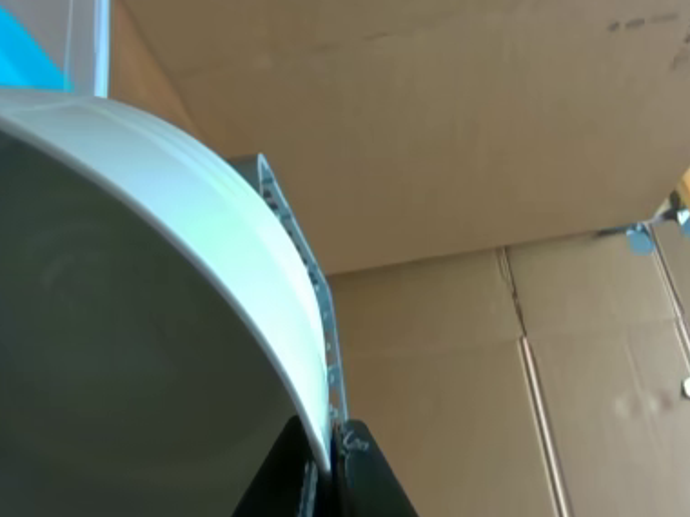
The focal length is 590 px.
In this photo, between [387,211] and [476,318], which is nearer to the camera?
[387,211]

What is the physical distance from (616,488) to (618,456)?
58 mm

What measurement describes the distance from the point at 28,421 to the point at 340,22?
1.928ft

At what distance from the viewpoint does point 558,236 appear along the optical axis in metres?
1.24

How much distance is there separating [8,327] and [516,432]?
1148mm

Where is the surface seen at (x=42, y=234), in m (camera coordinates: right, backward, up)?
(-0.069, -0.131, 0.005)

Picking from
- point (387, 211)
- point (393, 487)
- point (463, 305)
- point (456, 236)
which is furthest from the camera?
point (463, 305)

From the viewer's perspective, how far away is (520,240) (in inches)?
47.73

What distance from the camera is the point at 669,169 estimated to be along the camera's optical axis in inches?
40.56

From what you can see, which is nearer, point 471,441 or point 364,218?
point 364,218

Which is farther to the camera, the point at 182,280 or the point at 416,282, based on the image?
the point at 416,282

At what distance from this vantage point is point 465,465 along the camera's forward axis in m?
1.15

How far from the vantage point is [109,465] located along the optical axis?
142mm

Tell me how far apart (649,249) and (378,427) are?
0.66 metres

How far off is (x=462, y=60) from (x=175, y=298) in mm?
660

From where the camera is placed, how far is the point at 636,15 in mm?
684

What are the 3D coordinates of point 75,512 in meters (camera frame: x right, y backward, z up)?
(-0.062, -0.136, -0.059)

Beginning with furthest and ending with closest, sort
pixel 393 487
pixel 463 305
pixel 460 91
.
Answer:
pixel 463 305
pixel 460 91
pixel 393 487

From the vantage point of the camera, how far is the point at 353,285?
1296 millimetres

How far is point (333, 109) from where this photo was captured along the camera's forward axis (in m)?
0.77

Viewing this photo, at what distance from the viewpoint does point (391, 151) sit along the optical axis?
0.87 meters

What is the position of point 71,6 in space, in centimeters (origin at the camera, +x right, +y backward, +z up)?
(-12.7, -26.4, 11.7)

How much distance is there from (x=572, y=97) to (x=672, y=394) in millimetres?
659
